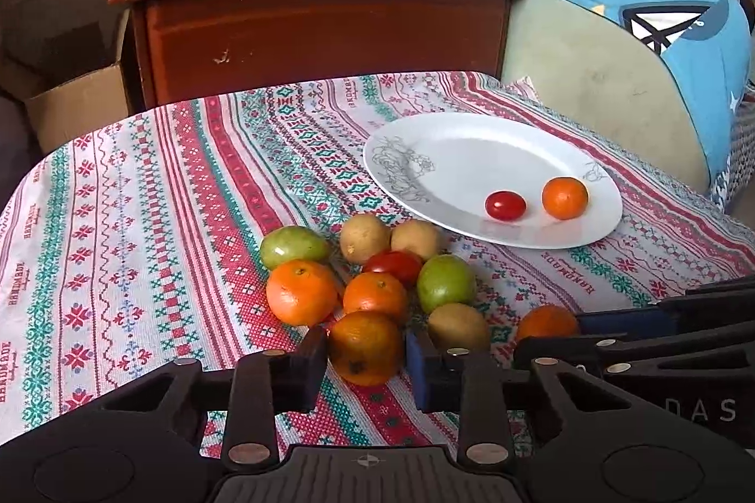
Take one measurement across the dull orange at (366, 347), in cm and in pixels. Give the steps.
Physical size ≈ 3.0 cm
Edges: (366, 311), (366, 387)
Apparent size = 387 − 311 = 76 px
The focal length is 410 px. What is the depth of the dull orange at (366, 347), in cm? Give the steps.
Depth = focal length × physical size / apparent size = 410 × 3.0 / 76 = 16.2 cm
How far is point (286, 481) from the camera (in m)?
0.053
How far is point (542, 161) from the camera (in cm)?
33.2
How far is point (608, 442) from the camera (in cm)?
5.6
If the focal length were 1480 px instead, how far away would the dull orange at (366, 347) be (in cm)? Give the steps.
Depth = focal length × physical size / apparent size = 1480 × 3.0 / 76 = 58.4 cm
